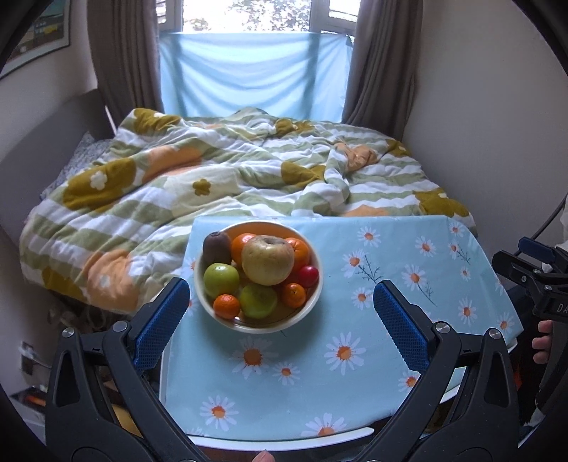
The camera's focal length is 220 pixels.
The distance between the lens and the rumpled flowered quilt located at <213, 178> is 75.9 centimetres.
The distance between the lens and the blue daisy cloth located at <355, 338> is 28.8 centimetres.
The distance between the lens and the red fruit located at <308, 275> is 32.0 centimetres.
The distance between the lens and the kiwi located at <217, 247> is 32.4 centimetres.
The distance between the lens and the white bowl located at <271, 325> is 27.6 centimetres.
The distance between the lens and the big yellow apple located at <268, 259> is 26.3 centimetres.
